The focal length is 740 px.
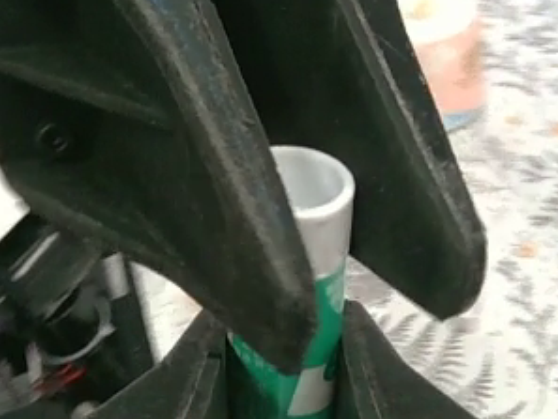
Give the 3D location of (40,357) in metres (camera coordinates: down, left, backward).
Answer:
(0.117, 0.187, -0.580)

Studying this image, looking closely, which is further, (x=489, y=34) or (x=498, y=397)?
(x=489, y=34)

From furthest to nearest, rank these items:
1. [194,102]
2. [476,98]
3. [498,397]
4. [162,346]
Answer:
[476,98] > [162,346] > [498,397] > [194,102]

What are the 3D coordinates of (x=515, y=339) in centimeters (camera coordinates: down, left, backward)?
(9.3, -17.0, -52.4)

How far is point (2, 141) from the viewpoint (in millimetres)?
132

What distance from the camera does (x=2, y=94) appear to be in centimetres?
12.8

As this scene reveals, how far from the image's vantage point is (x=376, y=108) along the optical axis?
0.099m

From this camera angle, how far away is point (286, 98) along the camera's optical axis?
0.386ft

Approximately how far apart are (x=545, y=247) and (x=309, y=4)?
51.0 centimetres

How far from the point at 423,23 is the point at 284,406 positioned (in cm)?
54.8

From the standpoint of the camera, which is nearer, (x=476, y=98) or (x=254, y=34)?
(x=254, y=34)

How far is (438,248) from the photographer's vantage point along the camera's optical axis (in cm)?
9.4

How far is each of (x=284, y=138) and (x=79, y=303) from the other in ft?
1.573

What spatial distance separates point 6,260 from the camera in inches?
19.31

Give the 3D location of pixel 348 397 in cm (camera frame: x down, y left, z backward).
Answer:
(2.7, -1.0, -10.7)

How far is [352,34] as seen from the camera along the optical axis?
10.1 cm

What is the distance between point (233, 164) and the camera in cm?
9.1

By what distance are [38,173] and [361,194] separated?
62 mm

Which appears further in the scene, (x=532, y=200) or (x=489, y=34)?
(x=489, y=34)

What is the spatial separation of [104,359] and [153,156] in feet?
1.641

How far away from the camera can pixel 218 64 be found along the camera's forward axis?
9.3cm

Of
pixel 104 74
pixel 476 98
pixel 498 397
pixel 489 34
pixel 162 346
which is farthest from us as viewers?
pixel 489 34

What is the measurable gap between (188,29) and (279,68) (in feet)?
0.088
